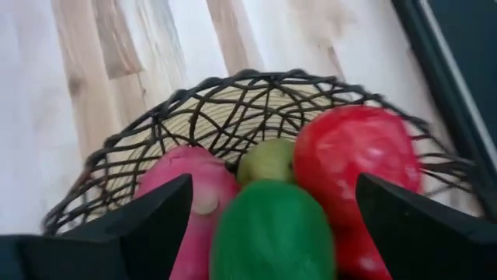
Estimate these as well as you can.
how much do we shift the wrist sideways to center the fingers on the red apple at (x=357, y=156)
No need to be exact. 4 centimetres to the right.
